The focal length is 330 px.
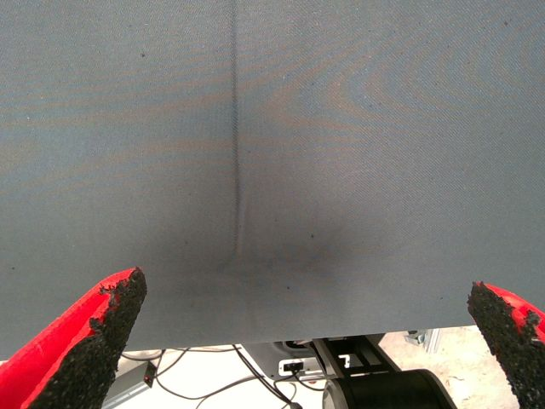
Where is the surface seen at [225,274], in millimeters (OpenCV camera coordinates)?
(-32, 40, 200)

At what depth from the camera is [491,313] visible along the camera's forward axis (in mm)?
88

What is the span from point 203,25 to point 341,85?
73mm

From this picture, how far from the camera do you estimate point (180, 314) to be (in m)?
0.20

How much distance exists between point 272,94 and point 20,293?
0.591 feet

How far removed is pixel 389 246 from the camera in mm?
209

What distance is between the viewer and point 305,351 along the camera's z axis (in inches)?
34.91

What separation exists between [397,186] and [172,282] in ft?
0.48

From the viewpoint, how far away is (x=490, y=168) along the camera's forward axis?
20.0cm

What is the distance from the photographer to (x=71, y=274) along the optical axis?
187 mm

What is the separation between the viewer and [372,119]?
0.18 meters

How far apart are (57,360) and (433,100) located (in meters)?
0.20

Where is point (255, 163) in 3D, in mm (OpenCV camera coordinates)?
(-12, -24, 179)

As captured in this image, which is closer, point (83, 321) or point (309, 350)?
point (83, 321)

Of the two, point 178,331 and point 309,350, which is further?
point 309,350

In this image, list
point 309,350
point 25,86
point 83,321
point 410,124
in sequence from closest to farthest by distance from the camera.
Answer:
point 83,321
point 25,86
point 410,124
point 309,350

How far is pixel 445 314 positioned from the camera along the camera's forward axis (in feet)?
0.77

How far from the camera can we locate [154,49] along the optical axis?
0.15m

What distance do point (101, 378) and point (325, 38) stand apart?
0.16m

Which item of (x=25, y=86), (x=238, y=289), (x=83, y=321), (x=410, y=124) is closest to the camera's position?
(x=83, y=321)

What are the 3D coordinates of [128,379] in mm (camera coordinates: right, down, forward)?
(-526, 602, 1150)

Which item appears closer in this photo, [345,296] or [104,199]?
[104,199]

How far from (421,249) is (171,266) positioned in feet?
0.51
